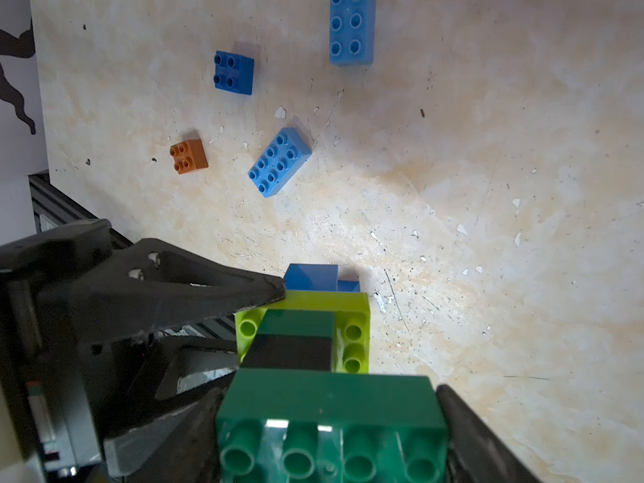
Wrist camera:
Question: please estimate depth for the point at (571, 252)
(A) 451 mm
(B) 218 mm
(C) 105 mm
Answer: (B) 218 mm

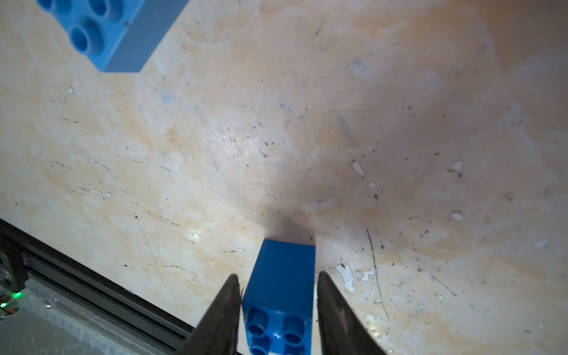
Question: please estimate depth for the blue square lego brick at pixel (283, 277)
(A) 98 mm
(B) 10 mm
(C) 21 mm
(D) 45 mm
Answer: (A) 98 mm

